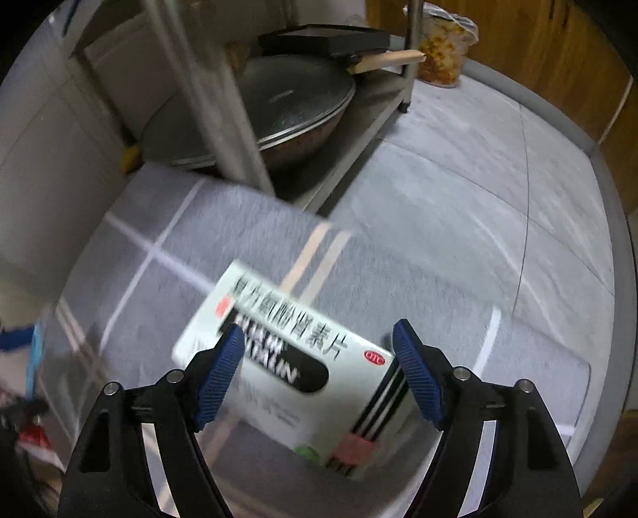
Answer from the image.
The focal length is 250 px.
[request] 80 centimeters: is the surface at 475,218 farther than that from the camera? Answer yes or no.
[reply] No.
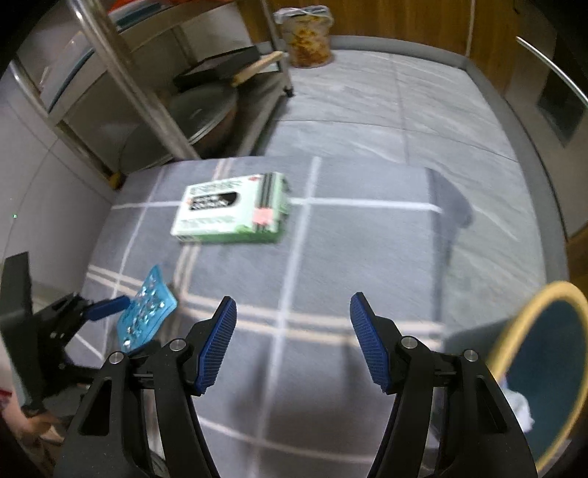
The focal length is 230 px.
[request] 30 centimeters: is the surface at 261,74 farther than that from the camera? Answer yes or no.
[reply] Yes.
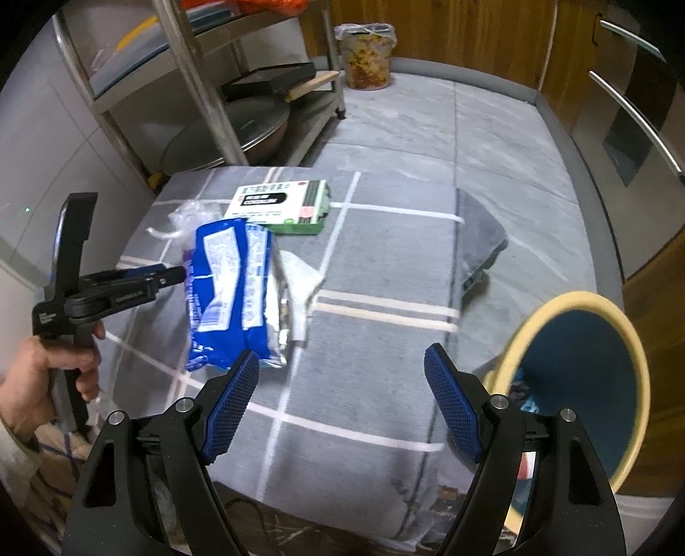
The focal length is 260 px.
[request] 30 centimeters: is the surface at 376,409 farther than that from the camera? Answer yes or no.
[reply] No.
